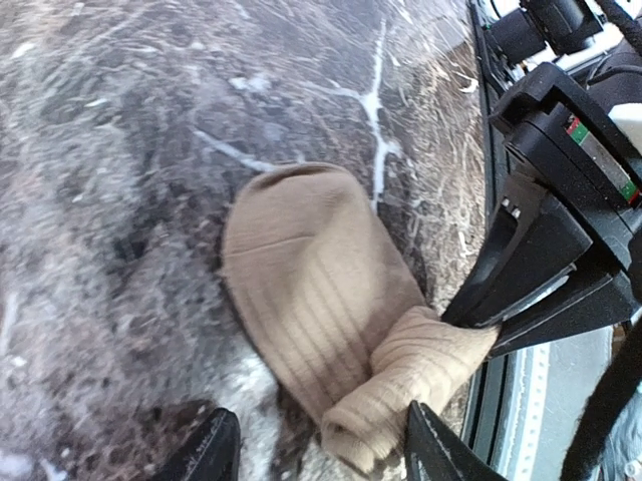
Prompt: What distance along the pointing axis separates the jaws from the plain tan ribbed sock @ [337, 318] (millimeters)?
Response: 39

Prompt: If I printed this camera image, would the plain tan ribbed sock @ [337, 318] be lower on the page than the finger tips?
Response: no

